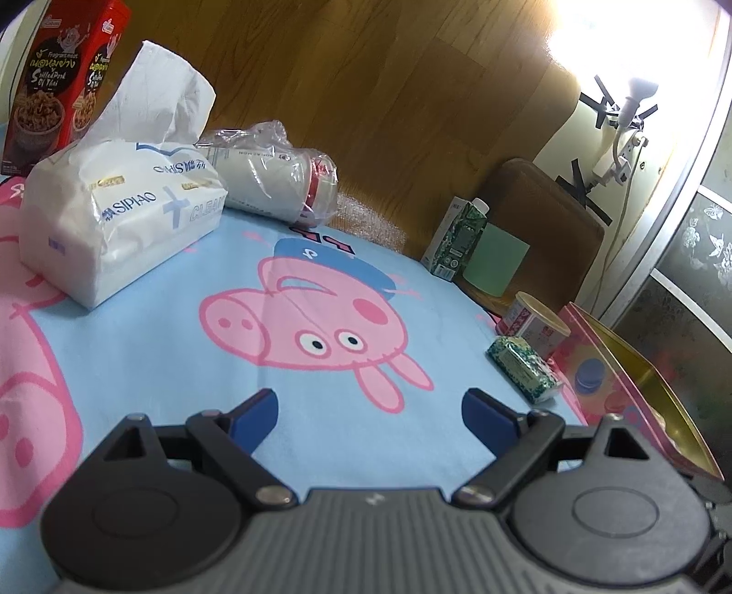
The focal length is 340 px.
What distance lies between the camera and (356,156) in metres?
0.450

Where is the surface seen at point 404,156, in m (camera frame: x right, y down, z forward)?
(0.043, -0.231, 0.463)

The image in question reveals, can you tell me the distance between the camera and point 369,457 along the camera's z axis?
0.162 metres

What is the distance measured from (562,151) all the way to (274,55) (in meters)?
0.510

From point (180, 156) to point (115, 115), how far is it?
4.15 inches

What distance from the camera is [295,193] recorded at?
13.19 inches

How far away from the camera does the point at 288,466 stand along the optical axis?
0.446ft

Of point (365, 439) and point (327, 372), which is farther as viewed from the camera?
point (327, 372)

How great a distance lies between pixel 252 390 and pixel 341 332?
9.4cm

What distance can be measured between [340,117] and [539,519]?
1.568ft

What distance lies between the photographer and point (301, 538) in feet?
0.155

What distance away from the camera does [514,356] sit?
309 mm

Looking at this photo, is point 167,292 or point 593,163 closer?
point 167,292

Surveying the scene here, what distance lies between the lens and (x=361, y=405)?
0.192 meters

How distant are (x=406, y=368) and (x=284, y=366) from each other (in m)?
0.094

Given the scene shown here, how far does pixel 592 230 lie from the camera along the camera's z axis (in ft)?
1.969

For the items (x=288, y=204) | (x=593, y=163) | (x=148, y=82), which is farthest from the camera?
(x=593, y=163)

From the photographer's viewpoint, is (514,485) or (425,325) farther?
(425,325)

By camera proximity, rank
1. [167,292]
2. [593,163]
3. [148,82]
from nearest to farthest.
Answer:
[148,82] < [167,292] < [593,163]

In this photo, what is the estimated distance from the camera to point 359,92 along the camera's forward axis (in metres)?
0.391

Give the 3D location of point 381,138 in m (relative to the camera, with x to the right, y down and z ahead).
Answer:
(0.008, -0.247, 0.440)

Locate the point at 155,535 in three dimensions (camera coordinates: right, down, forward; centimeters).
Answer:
(-3.9, 4.0, 4.1)

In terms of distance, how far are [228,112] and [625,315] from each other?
0.954 m
